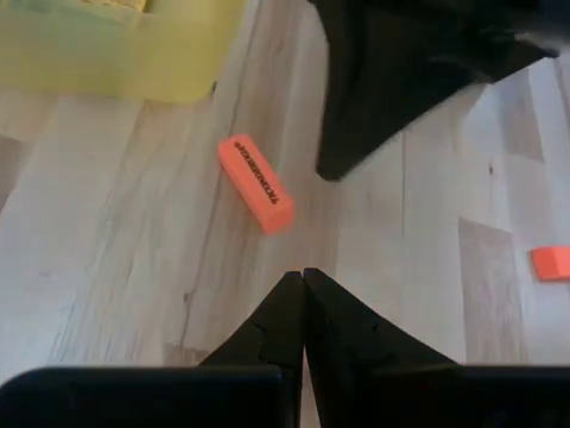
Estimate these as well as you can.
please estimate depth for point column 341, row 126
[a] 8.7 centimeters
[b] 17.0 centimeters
b
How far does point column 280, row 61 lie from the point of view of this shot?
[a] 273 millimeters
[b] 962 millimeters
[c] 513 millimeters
a
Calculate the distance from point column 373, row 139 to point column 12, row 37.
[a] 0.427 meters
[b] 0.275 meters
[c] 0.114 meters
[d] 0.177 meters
d
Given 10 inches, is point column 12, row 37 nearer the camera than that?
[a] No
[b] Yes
b
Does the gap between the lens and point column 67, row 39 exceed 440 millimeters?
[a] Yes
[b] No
b
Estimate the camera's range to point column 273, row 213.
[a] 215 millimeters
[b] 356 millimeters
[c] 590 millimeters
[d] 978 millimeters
a
